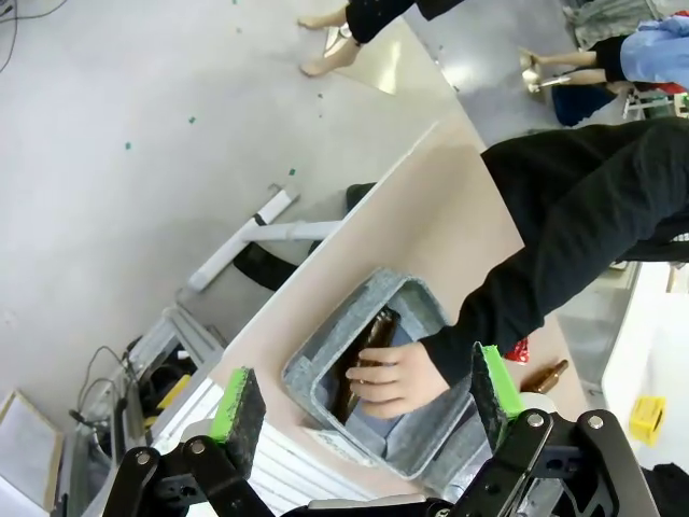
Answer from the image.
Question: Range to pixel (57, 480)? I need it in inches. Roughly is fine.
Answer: 32 in.

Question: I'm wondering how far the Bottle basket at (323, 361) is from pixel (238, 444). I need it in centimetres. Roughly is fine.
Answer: 38 cm.

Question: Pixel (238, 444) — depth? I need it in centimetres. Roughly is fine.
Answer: 11 cm.

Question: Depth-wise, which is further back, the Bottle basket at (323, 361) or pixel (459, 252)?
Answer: Pixel (459, 252).

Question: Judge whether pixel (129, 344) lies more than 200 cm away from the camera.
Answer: No.

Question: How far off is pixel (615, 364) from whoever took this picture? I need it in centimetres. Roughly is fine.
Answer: 129 cm.

